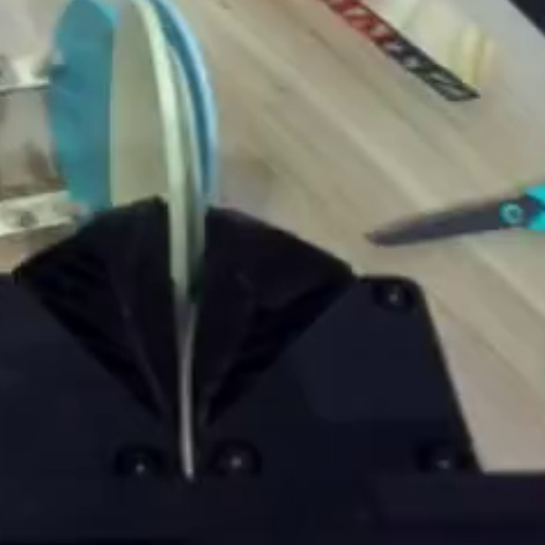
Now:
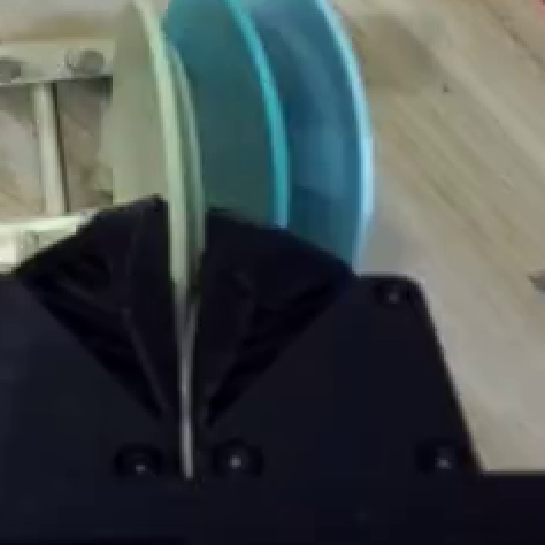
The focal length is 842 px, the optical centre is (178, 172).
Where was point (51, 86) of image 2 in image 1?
out of view
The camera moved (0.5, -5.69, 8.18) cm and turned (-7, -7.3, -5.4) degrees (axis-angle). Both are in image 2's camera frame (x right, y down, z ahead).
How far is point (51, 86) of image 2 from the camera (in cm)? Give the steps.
In image 1: out of view, so can't triangulate
Depth ≈ 32.4 cm
